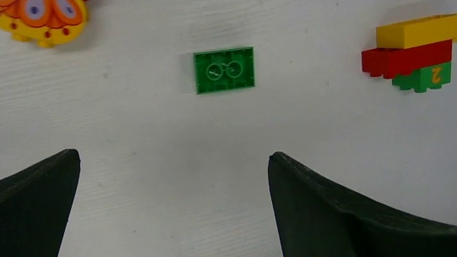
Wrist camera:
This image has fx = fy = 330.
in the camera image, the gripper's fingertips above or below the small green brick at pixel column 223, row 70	below
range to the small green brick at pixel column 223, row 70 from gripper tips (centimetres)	12.6
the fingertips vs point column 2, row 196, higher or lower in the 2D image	higher
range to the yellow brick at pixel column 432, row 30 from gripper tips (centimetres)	25.9
